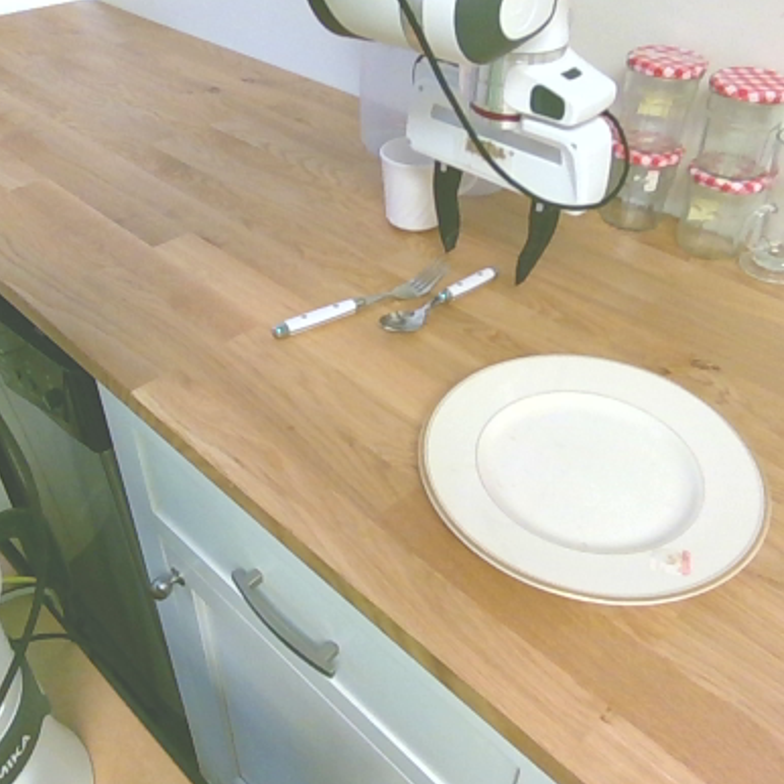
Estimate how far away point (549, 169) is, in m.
0.667
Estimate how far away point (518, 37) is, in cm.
55.2
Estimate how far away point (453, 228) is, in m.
0.792
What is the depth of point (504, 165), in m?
0.696
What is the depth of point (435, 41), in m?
0.550
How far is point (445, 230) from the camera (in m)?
0.791
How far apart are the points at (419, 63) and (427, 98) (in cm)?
3.5
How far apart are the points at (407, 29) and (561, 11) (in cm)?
13.9
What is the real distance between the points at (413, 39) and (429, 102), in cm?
16.0
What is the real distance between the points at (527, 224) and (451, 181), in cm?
8.8
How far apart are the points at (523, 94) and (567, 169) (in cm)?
7.2
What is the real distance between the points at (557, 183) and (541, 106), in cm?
6.9
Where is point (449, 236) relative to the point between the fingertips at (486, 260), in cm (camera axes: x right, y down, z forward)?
-3.6, -2.5, 0.6
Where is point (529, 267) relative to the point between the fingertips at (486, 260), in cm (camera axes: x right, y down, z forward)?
3.5, 1.1, -3.9
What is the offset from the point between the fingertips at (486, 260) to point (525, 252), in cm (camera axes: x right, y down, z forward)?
2.8, -0.1, -5.2
